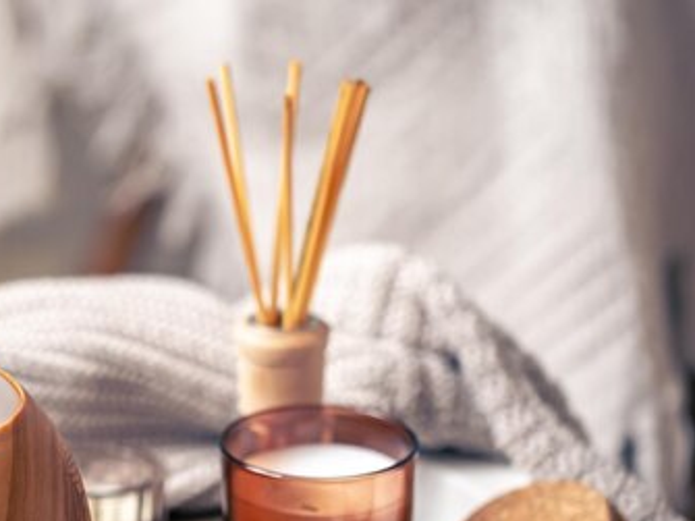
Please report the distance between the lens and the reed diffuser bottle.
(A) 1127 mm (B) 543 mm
(A)
